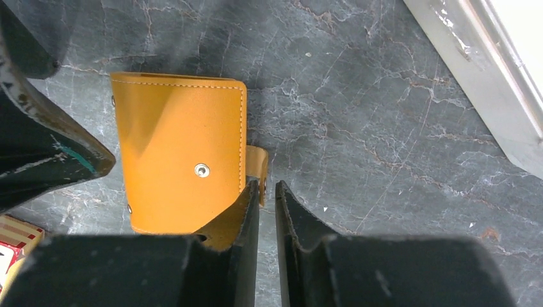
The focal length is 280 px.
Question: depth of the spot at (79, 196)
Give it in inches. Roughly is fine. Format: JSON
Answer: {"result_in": 7}

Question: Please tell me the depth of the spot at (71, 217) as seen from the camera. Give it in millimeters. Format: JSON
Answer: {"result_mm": 195}

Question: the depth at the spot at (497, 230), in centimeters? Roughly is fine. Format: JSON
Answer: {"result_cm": 22}

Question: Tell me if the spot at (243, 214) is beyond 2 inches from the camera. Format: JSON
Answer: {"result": true}

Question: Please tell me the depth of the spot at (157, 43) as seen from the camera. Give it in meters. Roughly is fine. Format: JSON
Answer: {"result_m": 0.16}

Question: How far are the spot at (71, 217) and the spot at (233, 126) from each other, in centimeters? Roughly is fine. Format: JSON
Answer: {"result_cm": 14}

